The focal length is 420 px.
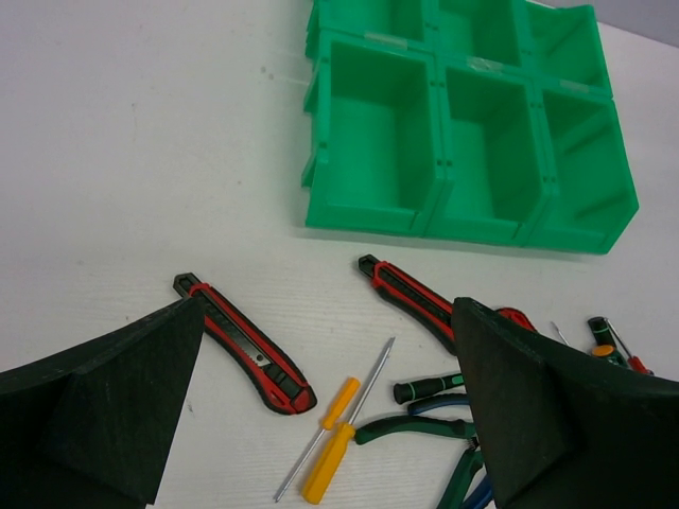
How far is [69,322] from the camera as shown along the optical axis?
0.325m

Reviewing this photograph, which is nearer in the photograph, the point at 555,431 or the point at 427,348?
the point at 555,431

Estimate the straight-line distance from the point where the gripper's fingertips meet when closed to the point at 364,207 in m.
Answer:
0.240

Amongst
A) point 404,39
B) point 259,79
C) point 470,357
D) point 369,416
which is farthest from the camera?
point 259,79

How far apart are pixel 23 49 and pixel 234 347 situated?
0.333 metres

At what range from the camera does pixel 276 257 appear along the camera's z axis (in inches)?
15.35

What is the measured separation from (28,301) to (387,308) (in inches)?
11.99

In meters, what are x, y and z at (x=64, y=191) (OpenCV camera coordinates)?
(-0.238, -0.059, 0.351)

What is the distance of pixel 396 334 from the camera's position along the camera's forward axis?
0.404m

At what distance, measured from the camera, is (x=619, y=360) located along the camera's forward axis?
0.463 meters

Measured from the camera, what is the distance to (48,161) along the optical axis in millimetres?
353

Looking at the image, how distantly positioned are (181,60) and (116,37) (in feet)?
0.208

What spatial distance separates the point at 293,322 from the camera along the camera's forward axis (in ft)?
1.240

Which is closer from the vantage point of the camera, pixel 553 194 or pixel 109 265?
pixel 109 265

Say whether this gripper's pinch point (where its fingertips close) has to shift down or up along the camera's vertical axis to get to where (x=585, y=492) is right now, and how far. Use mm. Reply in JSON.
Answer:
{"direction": "down", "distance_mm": 25}

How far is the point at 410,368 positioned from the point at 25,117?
414 millimetres

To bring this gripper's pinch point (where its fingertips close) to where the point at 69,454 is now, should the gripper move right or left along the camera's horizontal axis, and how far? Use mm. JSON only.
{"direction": "left", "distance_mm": 46}

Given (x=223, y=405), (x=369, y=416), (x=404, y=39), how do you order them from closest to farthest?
(x=223, y=405)
(x=369, y=416)
(x=404, y=39)

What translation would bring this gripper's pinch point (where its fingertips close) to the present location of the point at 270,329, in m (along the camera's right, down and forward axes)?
(-0.059, 0.045, 0.221)

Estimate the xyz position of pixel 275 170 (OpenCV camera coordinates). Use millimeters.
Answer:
(-67, -90, 414)

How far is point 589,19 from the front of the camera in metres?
0.517

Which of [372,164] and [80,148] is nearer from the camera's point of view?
[80,148]

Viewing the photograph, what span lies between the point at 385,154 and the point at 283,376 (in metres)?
0.259

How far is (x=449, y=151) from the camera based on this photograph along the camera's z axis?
38.7 cm

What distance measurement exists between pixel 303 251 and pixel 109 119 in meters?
0.217

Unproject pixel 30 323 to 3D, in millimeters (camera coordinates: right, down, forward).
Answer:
(-242, 49, 318)

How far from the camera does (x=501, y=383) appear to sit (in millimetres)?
104
